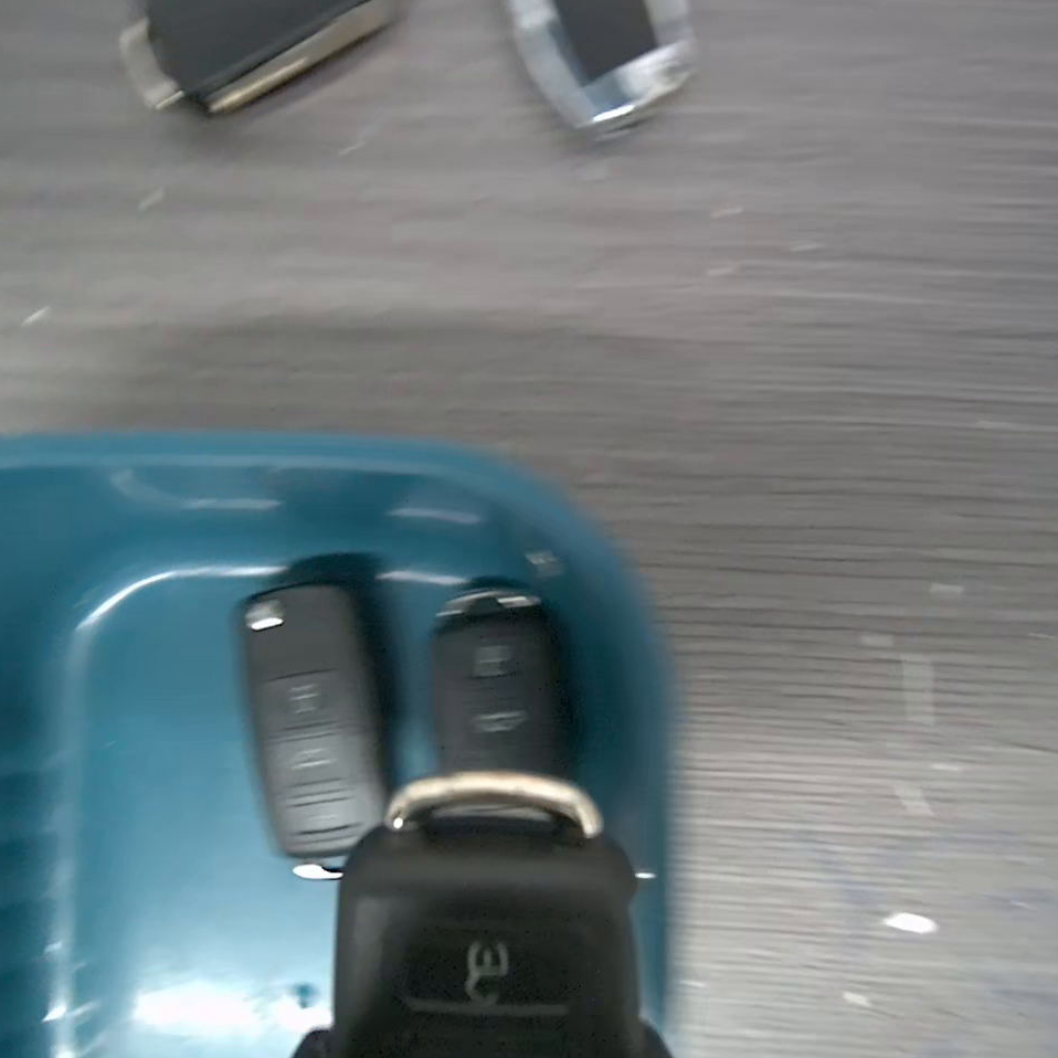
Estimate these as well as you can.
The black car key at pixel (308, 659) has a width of 1.1in.
